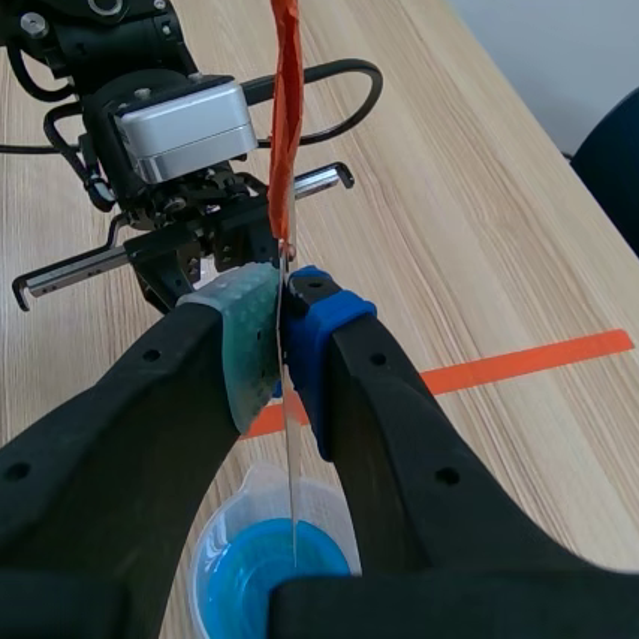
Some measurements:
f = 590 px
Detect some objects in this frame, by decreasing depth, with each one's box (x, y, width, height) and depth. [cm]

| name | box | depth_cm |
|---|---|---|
| clear plastic cup | [189, 464, 172, 175] | 33.7 |
| blue round lid | [198, 518, 152, 121] | 32.5 |

